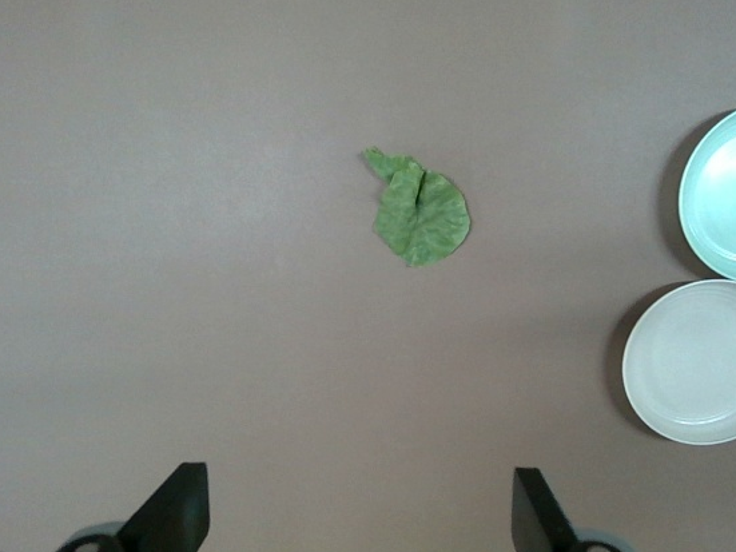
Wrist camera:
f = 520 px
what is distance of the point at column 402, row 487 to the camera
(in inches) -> about 25.3 in
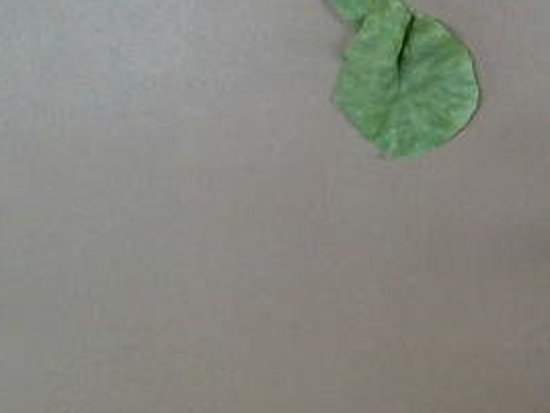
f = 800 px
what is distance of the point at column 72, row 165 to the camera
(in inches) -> about 25.2 in
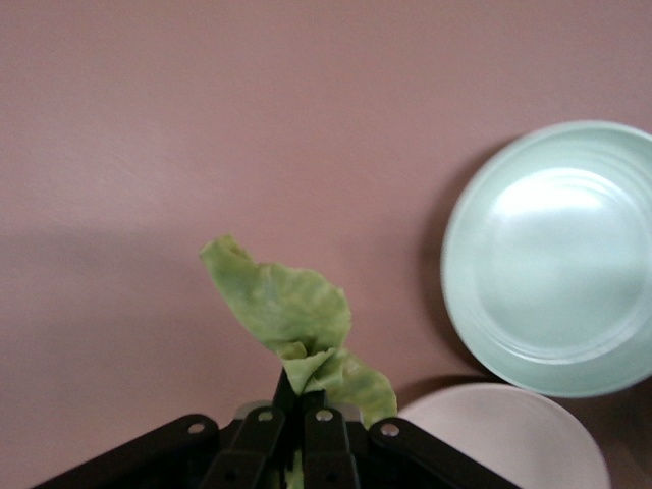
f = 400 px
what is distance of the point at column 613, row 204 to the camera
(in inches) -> about 11.7 in
